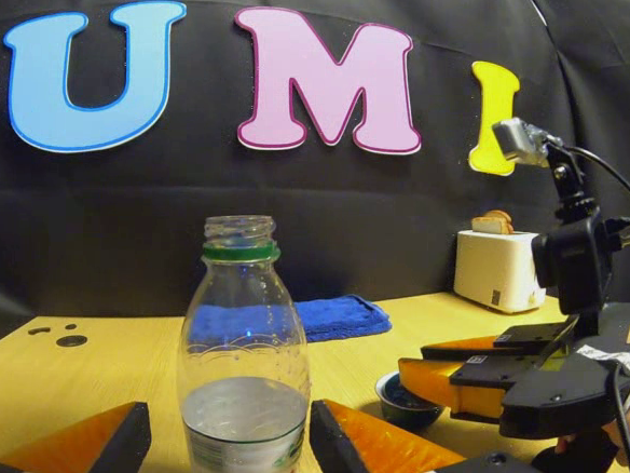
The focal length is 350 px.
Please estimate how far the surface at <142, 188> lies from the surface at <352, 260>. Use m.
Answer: 0.398 m
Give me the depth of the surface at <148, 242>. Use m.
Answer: 0.517 m
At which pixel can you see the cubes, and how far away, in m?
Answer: no cubes visible
